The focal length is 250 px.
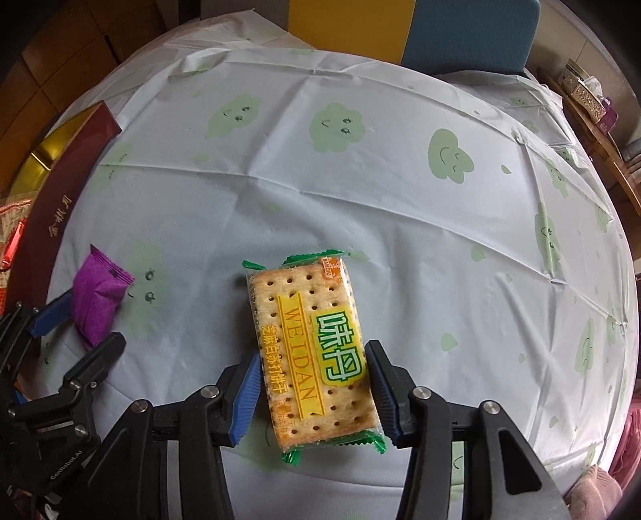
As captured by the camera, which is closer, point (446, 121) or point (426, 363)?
point (426, 363)

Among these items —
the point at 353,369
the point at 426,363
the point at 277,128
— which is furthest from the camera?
the point at 277,128

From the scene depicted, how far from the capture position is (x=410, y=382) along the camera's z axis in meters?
0.082

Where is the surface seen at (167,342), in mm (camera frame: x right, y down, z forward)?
(-88, 37, 124)

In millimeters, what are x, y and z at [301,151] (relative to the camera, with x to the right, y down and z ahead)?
(-10, -94, 163)

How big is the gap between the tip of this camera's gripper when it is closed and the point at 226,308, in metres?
0.055

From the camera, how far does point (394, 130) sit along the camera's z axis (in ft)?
0.565

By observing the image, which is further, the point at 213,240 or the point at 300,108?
the point at 300,108

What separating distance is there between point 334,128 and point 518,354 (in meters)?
0.221

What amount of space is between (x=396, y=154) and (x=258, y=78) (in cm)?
17.1

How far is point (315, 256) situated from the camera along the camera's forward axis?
0.425 feet

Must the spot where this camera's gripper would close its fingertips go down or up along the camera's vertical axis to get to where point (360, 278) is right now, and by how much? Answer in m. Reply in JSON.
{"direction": "up", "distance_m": 0.037}

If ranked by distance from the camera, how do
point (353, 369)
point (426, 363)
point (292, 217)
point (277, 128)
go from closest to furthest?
point (353, 369) → point (426, 363) → point (292, 217) → point (277, 128)

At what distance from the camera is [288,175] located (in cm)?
15.6

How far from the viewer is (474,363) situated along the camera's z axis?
0.123m

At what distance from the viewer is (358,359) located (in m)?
0.104

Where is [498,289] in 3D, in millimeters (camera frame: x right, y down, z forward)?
(127, 7, 136)

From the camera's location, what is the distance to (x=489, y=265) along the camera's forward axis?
0.462ft

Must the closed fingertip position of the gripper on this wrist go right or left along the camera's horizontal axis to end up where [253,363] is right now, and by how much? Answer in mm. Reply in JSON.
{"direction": "left", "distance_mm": 27}

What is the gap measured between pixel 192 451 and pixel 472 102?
0.373m

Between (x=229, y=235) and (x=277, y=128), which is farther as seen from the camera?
(x=277, y=128)

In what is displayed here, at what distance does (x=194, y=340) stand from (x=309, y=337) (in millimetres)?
69

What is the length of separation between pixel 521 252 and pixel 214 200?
0.768ft

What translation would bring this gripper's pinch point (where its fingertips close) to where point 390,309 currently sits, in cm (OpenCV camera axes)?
(4.1, -2.0, 0.4)

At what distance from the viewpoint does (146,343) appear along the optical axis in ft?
0.403

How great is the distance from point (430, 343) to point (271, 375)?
0.293 feet

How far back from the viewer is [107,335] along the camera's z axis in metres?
0.108
